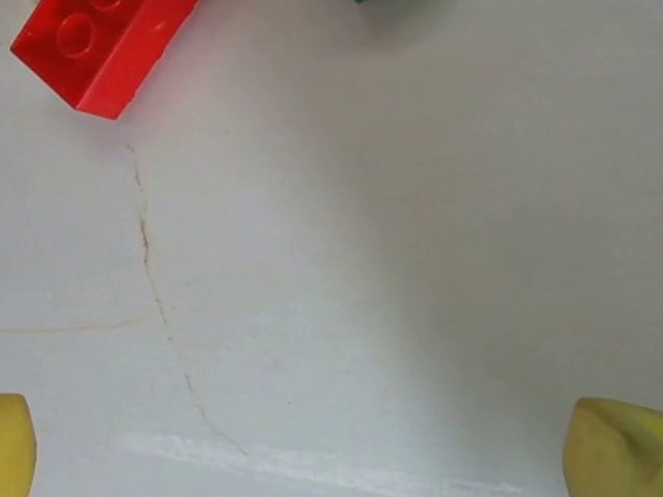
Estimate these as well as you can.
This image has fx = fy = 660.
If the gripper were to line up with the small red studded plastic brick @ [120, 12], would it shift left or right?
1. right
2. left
2
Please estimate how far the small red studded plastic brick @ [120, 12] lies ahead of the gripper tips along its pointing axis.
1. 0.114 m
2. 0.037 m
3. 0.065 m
1
